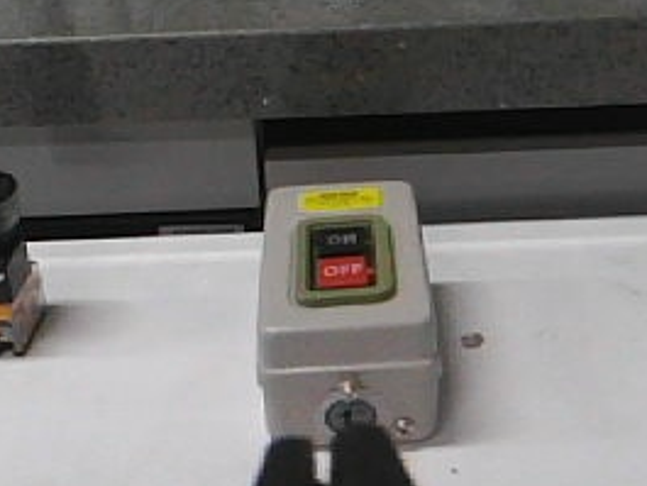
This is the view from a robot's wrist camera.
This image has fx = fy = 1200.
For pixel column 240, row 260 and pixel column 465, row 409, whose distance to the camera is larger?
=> pixel column 240, row 260
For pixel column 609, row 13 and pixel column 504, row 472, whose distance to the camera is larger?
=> pixel column 609, row 13
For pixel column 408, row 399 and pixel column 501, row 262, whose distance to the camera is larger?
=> pixel column 501, row 262
